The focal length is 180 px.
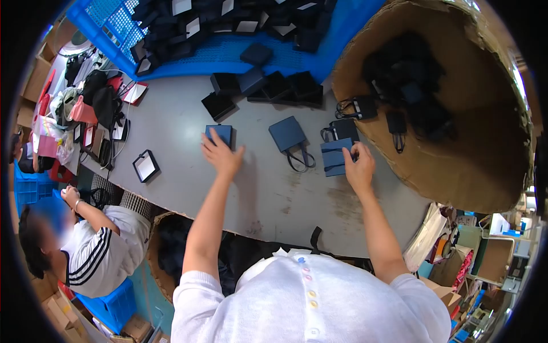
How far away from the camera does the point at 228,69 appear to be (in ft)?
1.722

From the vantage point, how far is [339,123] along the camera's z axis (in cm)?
58.6

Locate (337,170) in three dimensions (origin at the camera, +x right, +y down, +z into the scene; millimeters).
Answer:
(150, -12, 461)

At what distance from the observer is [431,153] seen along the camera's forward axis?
2.197 ft

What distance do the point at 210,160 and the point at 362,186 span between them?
40.6 centimetres

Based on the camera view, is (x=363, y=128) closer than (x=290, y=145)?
No

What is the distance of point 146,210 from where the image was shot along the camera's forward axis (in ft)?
2.172

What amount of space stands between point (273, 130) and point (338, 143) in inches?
8.43

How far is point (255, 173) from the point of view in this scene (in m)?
0.577

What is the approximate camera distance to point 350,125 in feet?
1.966

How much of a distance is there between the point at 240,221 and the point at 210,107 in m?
0.392

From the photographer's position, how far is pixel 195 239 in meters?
0.327

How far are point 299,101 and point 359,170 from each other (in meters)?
0.316

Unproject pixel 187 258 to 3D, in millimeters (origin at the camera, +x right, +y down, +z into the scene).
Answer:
(-191, 170, 295)

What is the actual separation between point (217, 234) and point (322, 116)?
51.5cm

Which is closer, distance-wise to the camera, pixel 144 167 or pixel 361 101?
pixel 144 167

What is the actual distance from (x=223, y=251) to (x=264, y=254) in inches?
19.47

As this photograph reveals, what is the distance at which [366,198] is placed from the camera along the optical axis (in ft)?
1.247

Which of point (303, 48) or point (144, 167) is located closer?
point (144, 167)

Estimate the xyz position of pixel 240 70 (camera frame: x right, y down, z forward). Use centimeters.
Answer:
(-13.9, -35.6, 52.1)

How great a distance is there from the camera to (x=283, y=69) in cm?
56.9
